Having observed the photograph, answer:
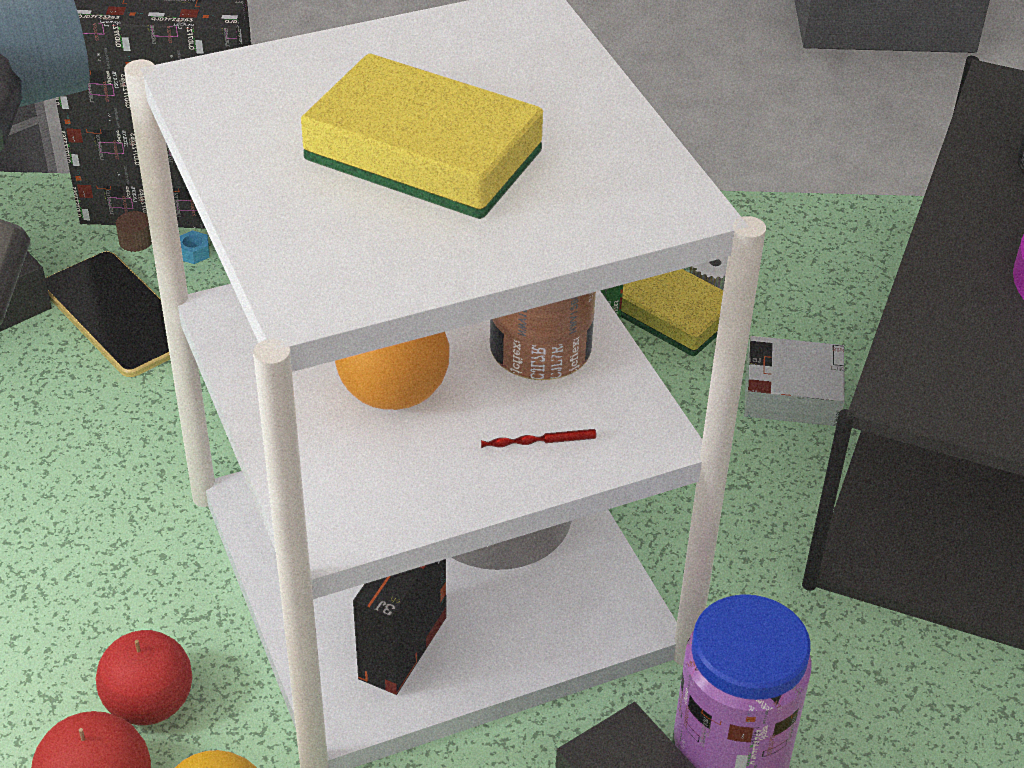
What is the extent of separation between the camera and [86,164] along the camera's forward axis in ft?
4.834

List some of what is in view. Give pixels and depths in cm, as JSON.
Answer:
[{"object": "cap", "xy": [133, 231], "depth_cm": 148.0}, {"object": "jar", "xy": [743, 685], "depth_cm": 99.8}]

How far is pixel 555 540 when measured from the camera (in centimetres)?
123.4

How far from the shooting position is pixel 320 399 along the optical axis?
1089mm

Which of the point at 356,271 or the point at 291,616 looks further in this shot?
the point at 291,616

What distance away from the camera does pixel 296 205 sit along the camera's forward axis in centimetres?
93.9

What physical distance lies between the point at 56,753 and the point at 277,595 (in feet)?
0.669

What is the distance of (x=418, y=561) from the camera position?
3.320ft

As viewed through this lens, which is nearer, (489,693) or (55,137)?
(489,693)

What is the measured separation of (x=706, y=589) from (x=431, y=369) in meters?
0.243

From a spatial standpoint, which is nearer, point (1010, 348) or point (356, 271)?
point (356, 271)

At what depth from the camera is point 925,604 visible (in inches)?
48.08

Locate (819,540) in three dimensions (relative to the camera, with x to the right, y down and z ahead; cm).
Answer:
(21.3, 10.8, 120.3)

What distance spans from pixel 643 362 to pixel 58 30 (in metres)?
0.412

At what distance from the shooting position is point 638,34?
2.930 meters

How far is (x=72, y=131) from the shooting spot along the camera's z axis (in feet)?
4.757

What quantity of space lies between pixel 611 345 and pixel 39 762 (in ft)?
1.450

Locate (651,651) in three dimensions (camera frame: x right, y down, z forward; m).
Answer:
(0.095, 0.181, 1.178)
